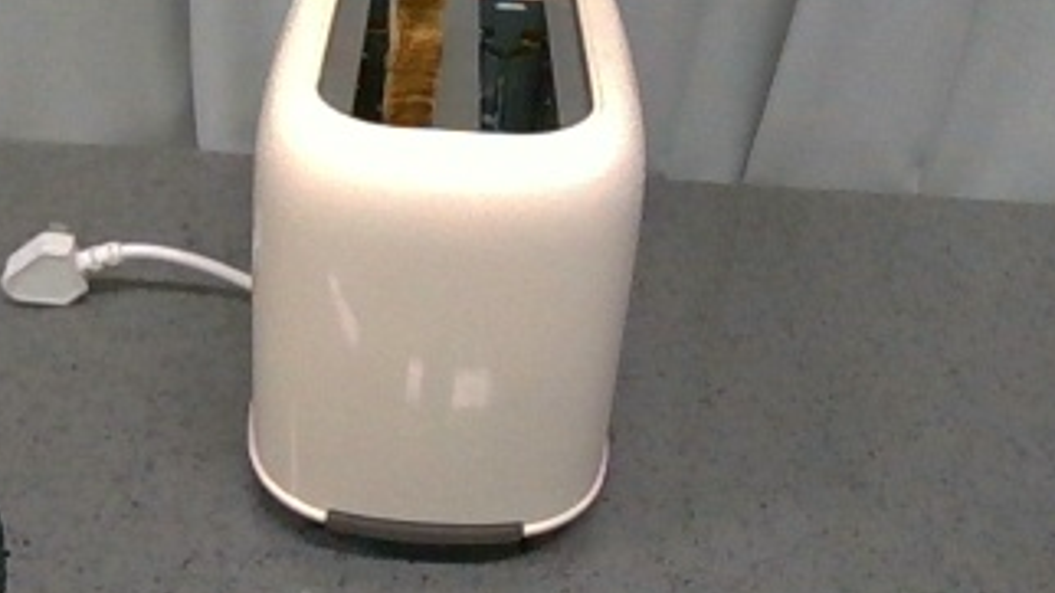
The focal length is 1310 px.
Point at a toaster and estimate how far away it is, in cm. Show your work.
Pixel: (443, 263)
Endpoints: (255, 224), (634, 248)
Size in the image = √((634 - 255)² + (248 - 224)²) = 380 px
Actual size ≈ 12.3 cm
Depth = focal length × actual size / size in the image = 1310 × 12.3 / 380 = 42.4 cm
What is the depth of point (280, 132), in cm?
41.3
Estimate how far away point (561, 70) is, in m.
0.456
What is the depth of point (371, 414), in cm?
44.0
